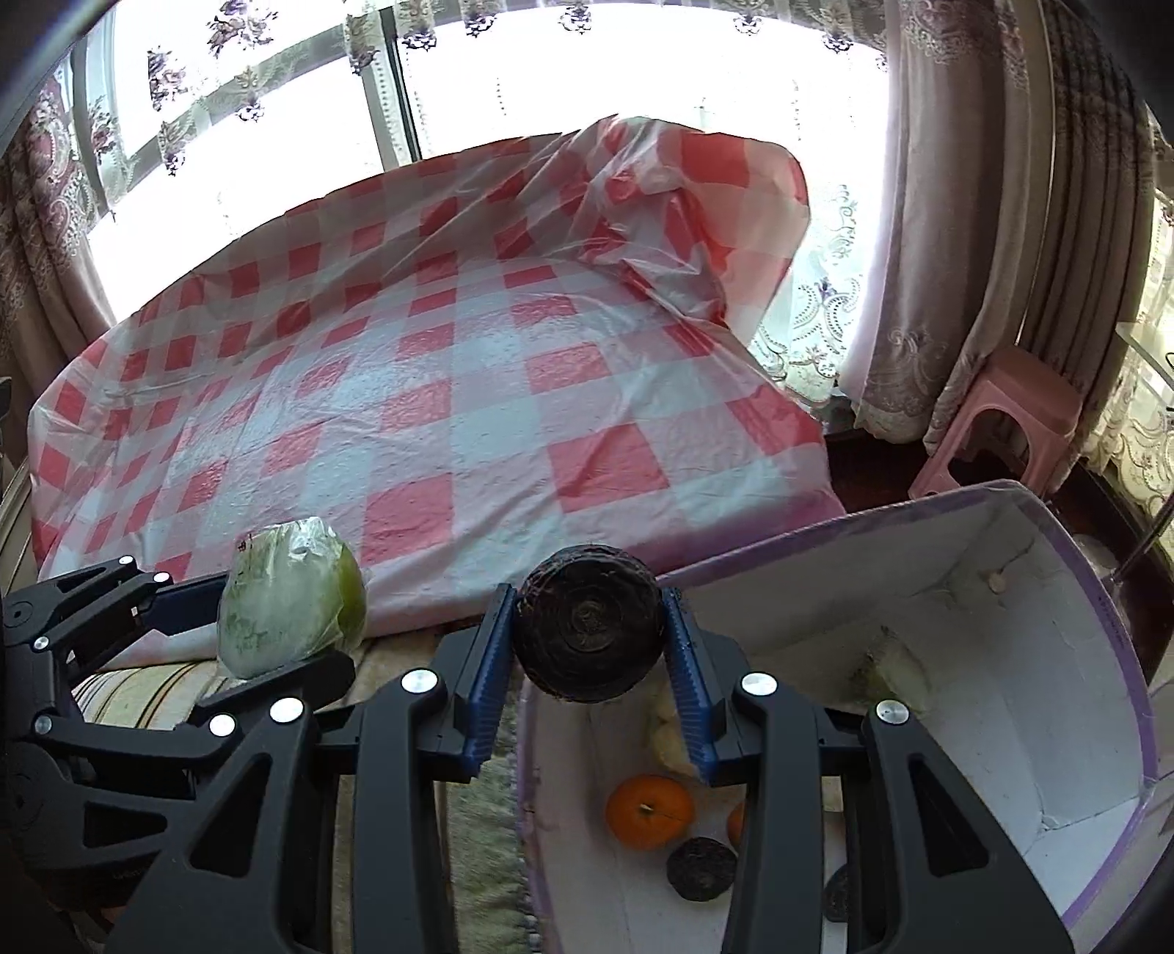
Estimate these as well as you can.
Input: Ignore everything else; how wide is the dark wrinkled round fruit at column 588, row 617?
Output: 3.6 centimeters
Input: The dark wrinkled round fruit at column 588, row 617 — depth?
Output: 10.5 centimeters
